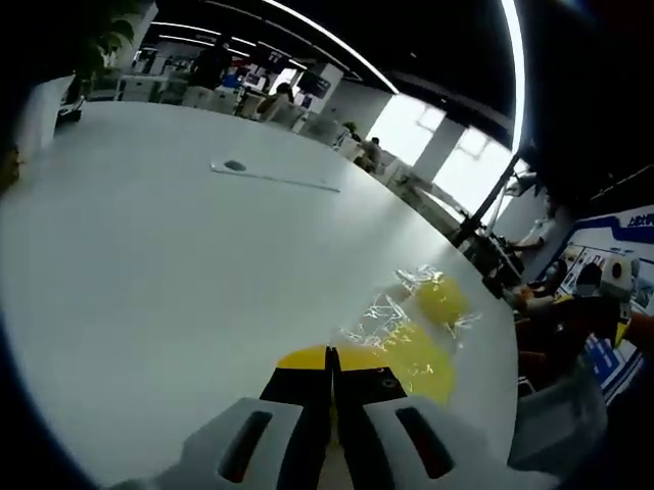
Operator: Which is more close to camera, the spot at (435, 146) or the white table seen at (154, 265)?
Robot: When the spot at (435, 146) and the white table seen at (154, 265) are compared by distance to the camera, the closer is the white table seen at (154, 265).
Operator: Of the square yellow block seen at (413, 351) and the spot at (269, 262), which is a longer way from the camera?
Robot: As for the square yellow block seen at (413, 351) and the spot at (269, 262), the farther away is the spot at (269, 262).
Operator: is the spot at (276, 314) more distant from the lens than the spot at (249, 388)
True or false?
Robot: True
